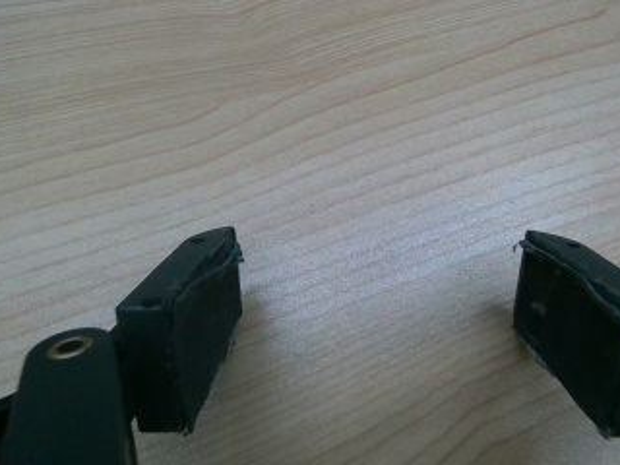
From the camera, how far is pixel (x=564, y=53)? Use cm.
15
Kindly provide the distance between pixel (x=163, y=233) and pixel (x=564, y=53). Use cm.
16
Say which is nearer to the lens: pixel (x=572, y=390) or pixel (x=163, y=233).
pixel (x=572, y=390)
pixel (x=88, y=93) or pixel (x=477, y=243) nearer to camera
pixel (x=477, y=243)
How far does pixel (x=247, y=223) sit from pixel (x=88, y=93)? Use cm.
8
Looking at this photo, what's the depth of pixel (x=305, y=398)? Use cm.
10
